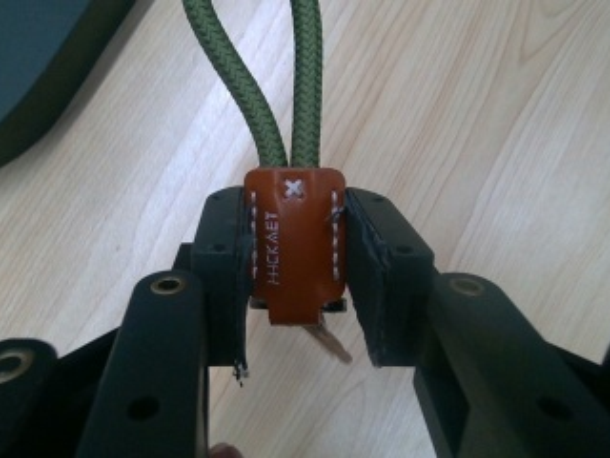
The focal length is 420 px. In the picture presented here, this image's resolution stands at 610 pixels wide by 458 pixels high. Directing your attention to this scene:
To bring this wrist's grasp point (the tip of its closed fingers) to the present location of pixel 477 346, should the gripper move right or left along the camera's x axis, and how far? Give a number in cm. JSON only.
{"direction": "right", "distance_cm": 3.0}

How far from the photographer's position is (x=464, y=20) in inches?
8.62

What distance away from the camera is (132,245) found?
188mm

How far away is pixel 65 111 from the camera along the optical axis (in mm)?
188

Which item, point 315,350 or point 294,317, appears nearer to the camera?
point 294,317

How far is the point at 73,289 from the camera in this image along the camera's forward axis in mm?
182

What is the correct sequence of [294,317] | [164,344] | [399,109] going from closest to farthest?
[164,344]
[294,317]
[399,109]

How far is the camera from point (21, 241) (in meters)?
0.181

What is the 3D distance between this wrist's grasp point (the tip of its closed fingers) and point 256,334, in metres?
0.101

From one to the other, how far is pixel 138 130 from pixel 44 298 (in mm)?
90

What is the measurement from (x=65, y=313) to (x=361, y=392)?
0.465 ft

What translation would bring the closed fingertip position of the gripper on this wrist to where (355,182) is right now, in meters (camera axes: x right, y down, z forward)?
(0.029, -0.018, 0.097)

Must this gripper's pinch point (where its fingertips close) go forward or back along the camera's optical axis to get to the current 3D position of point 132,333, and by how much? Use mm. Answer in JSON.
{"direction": "back", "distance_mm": 46}

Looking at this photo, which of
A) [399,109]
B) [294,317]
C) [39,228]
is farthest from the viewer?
[399,109]

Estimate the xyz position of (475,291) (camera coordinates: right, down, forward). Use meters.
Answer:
(0.031, 0.011, 0.079)

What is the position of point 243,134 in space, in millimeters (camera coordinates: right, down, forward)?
(-30, -46, 199)

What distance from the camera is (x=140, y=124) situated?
19.3cm

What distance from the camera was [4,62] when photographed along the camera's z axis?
0.612 feet

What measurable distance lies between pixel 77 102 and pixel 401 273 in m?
0.182

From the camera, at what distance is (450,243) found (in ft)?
0.683

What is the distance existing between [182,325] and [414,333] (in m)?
0.046

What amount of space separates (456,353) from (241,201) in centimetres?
5.7

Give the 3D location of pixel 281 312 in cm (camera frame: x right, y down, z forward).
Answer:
(-0.6, 2.0, 9.9)

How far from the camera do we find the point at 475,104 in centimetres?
21.6

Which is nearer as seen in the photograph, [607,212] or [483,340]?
[483,340]

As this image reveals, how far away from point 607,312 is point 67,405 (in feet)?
0.792
